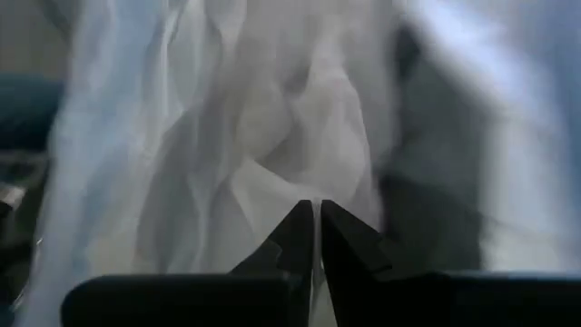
* **which nearer pixel [226, 299] vs pixel [288, 215]:** pixel [226, 299]
* **distance from camera to pixel [347, 231]:** 3 inches
* **pixel [325, 209] observed depth:** 4 inches
* **true distance pixel [226, 299] to pixel [347, 231]:** 2 inches
